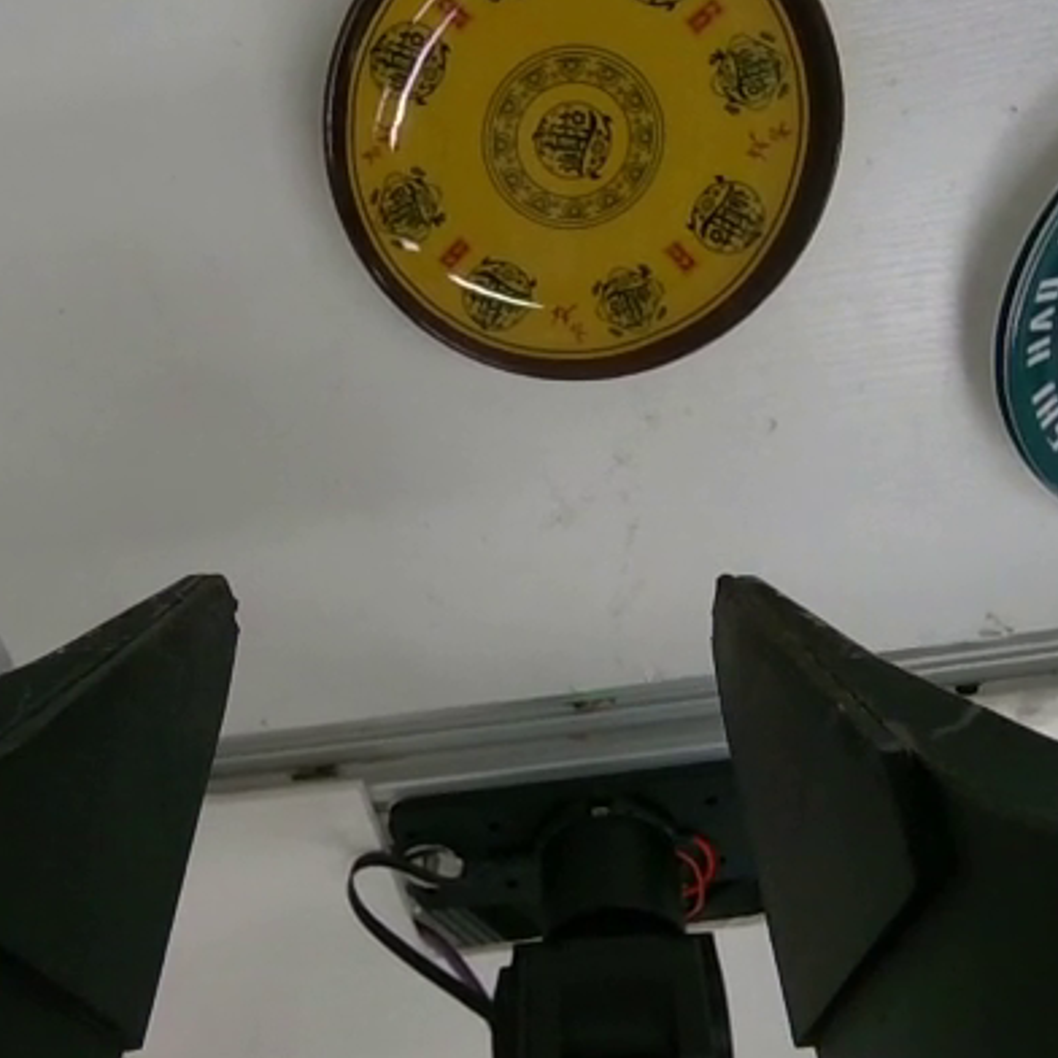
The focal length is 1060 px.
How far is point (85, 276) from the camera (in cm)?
36.4
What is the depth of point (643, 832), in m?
0.467
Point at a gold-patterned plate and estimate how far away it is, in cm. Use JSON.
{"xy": [587, 87], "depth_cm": 31.2}
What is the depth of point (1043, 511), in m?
0.400
